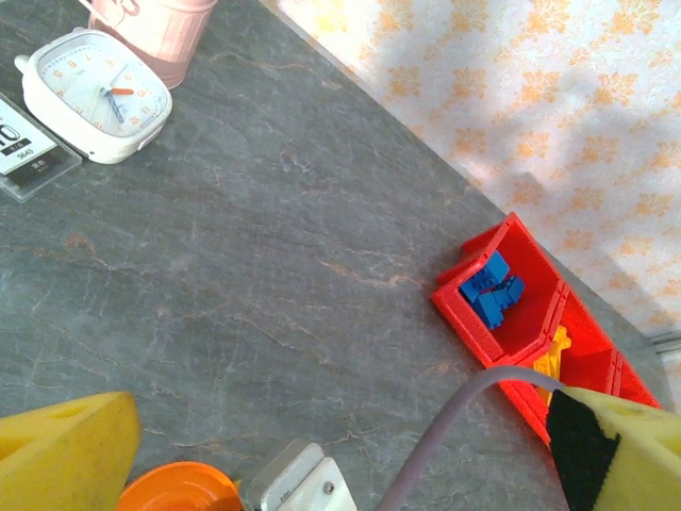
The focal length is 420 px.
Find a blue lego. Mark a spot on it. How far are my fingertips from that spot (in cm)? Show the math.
Where the fingertips would meet: pixel (340, 411), depth ≈ 9.4 cm
Blue lego: pixel (485, 306), depth ≈ 51.2 cm
Forward = object depth - fingertip depth = 51.2 - 9.4 = 41.8 cm
Right of the fingertips ≈ 18.3 cm
Down from the fingertips ≈ 2.6 cm
Distance = √(forward² + right² + down²) = √(41.8² + 18.3² + 2.6²) = 45.7 cm
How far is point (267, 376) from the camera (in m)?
0.352
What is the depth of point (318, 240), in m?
0.448
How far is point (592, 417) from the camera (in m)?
0.076
